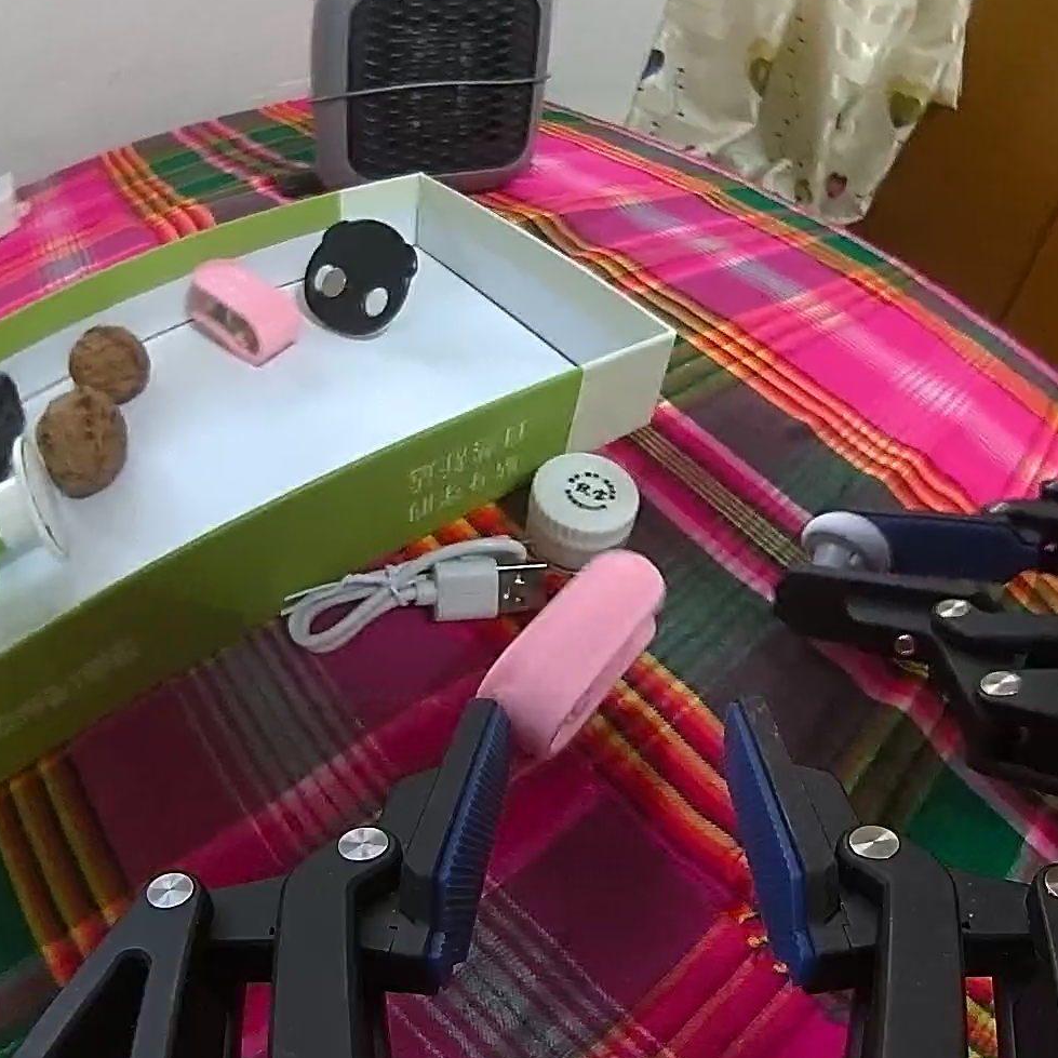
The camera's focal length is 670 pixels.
Prompt: If someone denied that the white round cap at (583,510) is nearer the camera than the grey heater, would they be wrong or right?
Response: wrong

Prompt: Does a rightward nudge carry the pink oblong case at (246,316) away from the centre or toward the centre of the image?
Response: toward the centre

Prompt: Suppose the grey heater were placed in the white round cap at (583,510)'s spot. Would it appear larger in the camera image than it does now?
Response: yes

Prompt: Splitting the image down the middle and listing items per half, on which half's list, left or right, does the pink oblong case at (246,316) not appear?
Response: right

